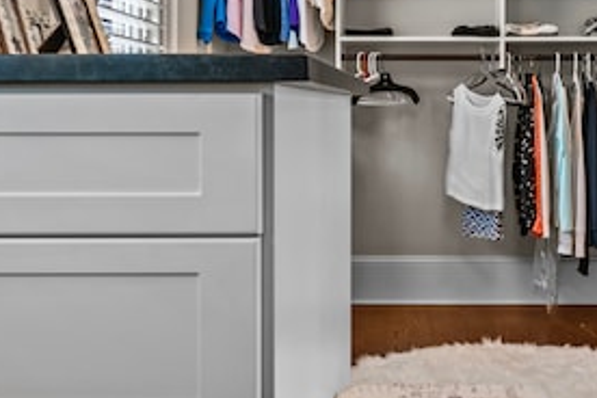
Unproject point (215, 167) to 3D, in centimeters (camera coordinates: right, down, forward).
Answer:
(-8, -3, 87)

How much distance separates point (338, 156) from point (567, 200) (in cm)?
238

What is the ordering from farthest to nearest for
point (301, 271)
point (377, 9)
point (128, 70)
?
point (377, 9)
point (301, 271)
point (128, 70)

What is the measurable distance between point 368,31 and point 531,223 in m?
1.16

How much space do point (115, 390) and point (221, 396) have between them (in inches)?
4.3

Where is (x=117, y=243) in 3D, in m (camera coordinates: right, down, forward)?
(-0.18, 0.04, 0.90)

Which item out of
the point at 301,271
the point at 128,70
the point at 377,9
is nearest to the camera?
the point at 128,70

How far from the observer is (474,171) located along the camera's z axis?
374 cm

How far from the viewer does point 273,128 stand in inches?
34.3

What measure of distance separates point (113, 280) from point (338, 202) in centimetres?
67

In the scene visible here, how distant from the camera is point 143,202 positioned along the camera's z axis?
0.89 meters

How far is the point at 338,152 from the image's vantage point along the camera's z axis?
1484 millimetres

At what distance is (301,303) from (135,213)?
27cm

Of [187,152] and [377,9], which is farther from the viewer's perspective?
[377,9]

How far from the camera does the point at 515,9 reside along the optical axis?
391 centimetres

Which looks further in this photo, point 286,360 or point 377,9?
point 377,9

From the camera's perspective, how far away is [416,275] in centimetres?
409

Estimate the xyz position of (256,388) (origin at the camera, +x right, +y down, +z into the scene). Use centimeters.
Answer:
(-4, 19, 89)

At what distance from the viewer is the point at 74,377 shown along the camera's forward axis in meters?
0.92

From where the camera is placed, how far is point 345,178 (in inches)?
63.9

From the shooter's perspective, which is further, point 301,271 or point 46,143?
point 301,271

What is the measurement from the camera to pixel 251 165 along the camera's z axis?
2.84ft

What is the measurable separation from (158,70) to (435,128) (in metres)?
3.31
